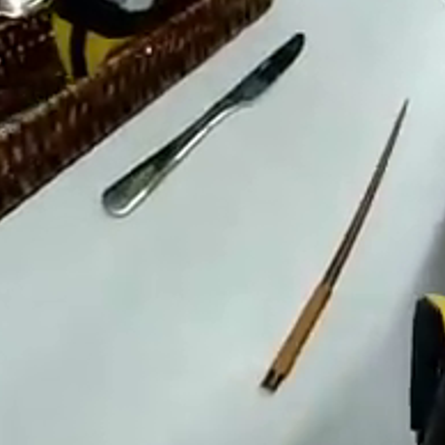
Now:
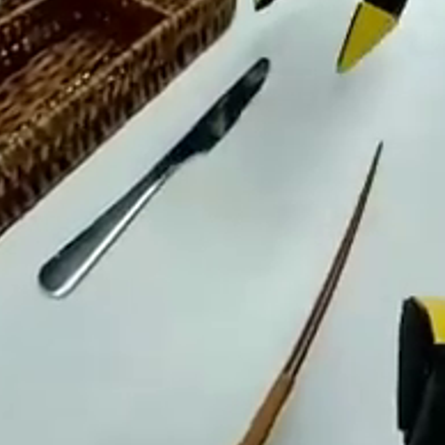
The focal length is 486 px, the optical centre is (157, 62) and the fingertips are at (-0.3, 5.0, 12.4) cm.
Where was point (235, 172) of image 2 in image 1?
[277, 118]
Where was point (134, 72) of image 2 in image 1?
[187, 33]
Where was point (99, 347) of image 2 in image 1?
[156, 258]
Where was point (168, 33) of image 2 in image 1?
[217, 2]
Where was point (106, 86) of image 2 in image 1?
[164, 40]
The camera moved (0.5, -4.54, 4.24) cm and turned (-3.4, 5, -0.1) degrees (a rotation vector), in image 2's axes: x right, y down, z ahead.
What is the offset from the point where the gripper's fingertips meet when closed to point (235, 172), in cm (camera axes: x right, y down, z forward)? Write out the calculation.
In image 1: (277, 118)
Lens distortion: small
With the camera's turn undone = (277, 118) rotated by (3.4, -5, 0.1) degrees = (232, 88)
Disparity in y = 88 - 172 = -84 px
Pixels from centre = 88 - 62 = 26 px
Depth = (focal length * move down - pixels from centre * move ahead) / disparity = (486 * (-4.54) - 26 * 4.24) / (-84) = (-2206.44 - 110.24) / (-84) = -2316.68 / (-84) = 27.6 cm
Right of the camera: about 4.5 cm
Down from the camera: about 6.4 cm
From the fingertips = (right, down, depth) - fingertips = (4.5, 6.4, 27.6) - (-0.3, 5.0, 12.4) = (4.8, 1.4, 15.2) cm
Between the fingers? no
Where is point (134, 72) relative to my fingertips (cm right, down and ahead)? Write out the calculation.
In image 1: (187, 33)
Lens distortion: small
With the camera's turn undone = (187, 33) rotated by (3.4, -5, 0.1) degrees = (145, 4)
Disparity in y = 4 - 72 = -68 px
Pixels from centre = 4 - 62 = -58 px
Depth = (focal length * move down - pixels from centre * move ahead) / disparity = (486 * (-4.54) - (-58) * 4.24) / (-68) = (-2206.44 - (-245.92)) / (-68) = -1960.52 / (-68) = 28.8 cm
Right of the camera = (x - centre x) * depth / focal length = (134 - 157) * 28.8 / 486 = -1.4 cm
Down from the camera = (y - centre y) * depth / focal length = (72 - 62) * 28.8 / 486 = 0.6 cm
From the fingertips = (right, down, depth) - fingertips = (-1.4, 0.6, 28.8) - (-0.3, 5.0, 12.4) = (-1.1, -4.4, 16.4) cm
Between the fingers? no
